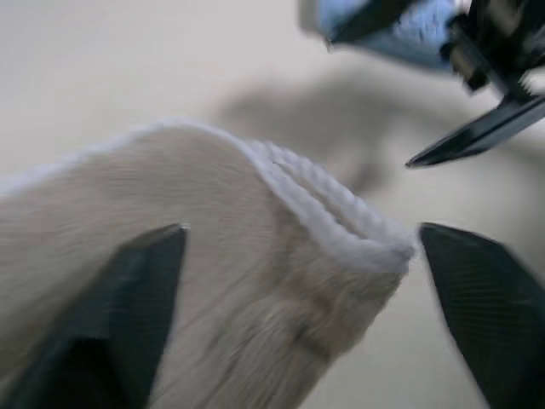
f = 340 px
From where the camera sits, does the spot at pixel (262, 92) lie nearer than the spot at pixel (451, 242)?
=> Nope.
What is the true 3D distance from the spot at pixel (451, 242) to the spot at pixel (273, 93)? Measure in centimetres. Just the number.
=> 18.4
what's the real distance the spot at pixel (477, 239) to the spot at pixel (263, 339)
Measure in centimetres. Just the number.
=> 6.3
